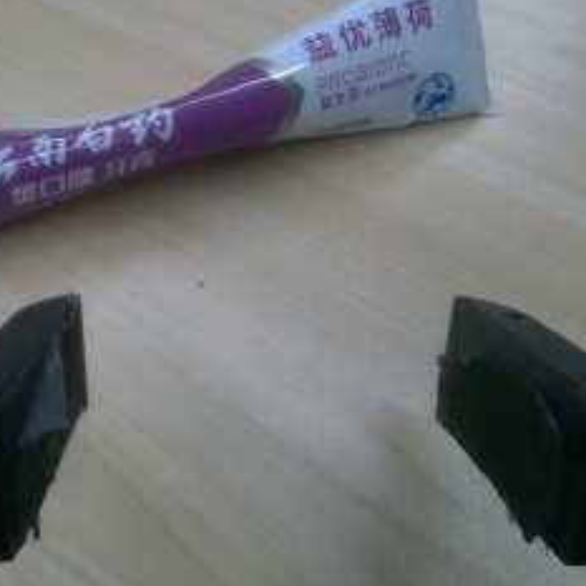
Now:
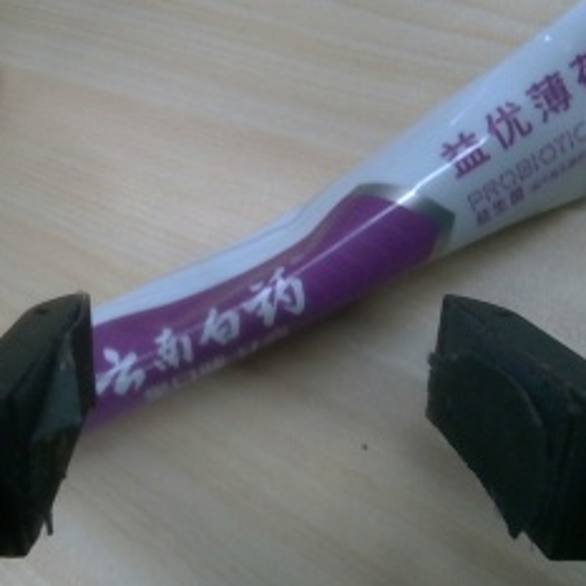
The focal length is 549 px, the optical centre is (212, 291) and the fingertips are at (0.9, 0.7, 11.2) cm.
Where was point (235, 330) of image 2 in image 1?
[107, 141]
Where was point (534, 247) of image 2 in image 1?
[362, 156]
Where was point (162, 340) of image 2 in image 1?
[39, 140]
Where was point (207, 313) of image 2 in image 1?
[83, 129]
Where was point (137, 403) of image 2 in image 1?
out of view
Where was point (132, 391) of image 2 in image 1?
[0, 182]
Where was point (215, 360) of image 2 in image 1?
[83, 170]
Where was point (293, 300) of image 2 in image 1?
[162, 126]
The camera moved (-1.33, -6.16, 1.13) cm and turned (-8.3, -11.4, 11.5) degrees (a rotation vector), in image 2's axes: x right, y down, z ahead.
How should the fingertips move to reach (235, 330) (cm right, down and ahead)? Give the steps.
Match in image 1: (107, 141)
Lens distortion: small
Without the rotation = (107, 141) rotated by (8.3, 11.4, -11.5) degrees = (178, 71)
Shift in y = 71 - 330 = -259 px
Pixels from centre = 71 - 291 = -220 px
Depth = (focal length * move down - pixels from centre * move ahead) / shift = (549 * (-6.16) - (-220) * 1.13) / (-259) = (-3381.84 - (-248.6)) / (-259) = -3133.24 / (-259) = 12.1 cm
Right of the camera = (x - centre x) * depth / focal length = (235 - 212) * 12.1 / 549 = 0.5 cm
Down from the camera = (y - centre y) * depth / focal length = (330 - 291) * 12.1 / 549 = 0.9 cm
Offset = (right, down, depth) - fingertips = (0.5, 0.9, 12.1) - (0.9, 0.7, 11.2) = (-0.4, 0.2, 0.9) cm
Between the fingers? maybe
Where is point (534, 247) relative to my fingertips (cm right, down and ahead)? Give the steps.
Match in image 1: (362, 156)
Lens distortion: small
Without the rotation = (362, 156) rotated by (8.3, 11.4, -11.5) degrees = (456, 11)
Shift in y = 11 - 247 = -236 px
Pixels from centre = 11 - 291 = -280 px
Depth = (focal length * move down - pixels from centre * move ahead) / shift = (549 * (-6.16) - (-280) * 1.13) / (-236) = (-3381.84 - (-316.4)) / (-236) = -3065.44 / (-236) = 13.0 cm
Right of the camera = (x - centre x) * depth / focal length = (534 - 212) * 13.0 / 549 = 7.6 cm
Down from the camera = (y - centre y) * depth / focal length = (247 - 291) * 13.0 / 549 = -1.0 cm
Offset = (right, down, depth) - fingertips = (7.6, -1.0, 13.0) - (0.9, 0.7, 11.2) = (6.7, -1.7, 1.8) cm
Between the fingers? no
